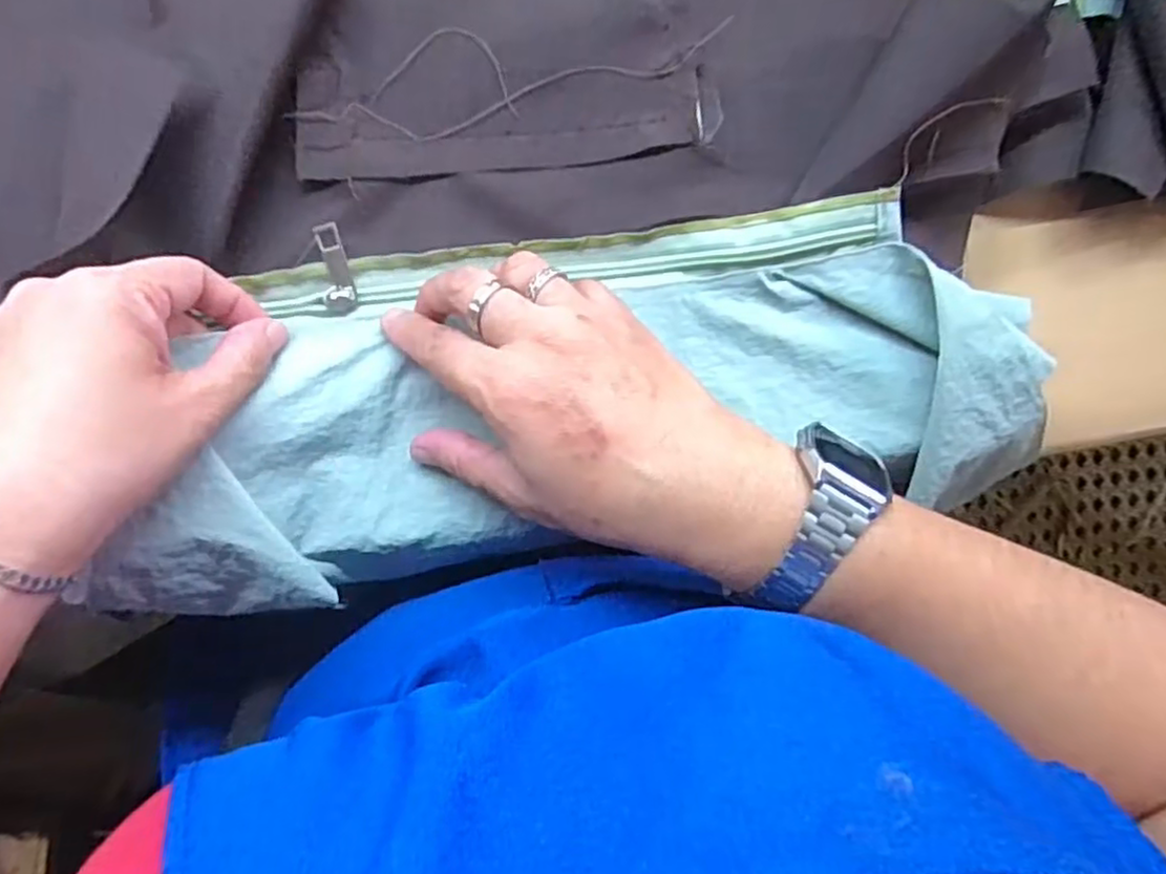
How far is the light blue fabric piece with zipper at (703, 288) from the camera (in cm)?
30.8
